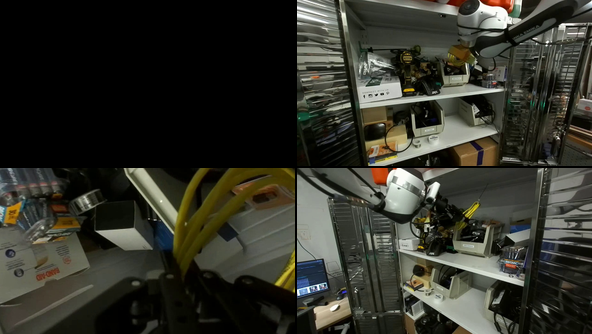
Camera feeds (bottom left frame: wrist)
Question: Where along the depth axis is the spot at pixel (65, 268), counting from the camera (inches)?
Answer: 15.7 inches

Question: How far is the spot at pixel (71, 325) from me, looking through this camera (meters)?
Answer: 0.088 meters

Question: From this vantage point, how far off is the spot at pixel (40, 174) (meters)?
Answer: 0.311 meters

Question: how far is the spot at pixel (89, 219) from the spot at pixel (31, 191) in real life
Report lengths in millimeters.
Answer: 113 millimeters

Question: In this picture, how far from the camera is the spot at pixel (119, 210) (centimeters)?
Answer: 36.0 centimeters

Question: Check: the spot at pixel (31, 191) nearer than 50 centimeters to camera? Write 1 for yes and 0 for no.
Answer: 1

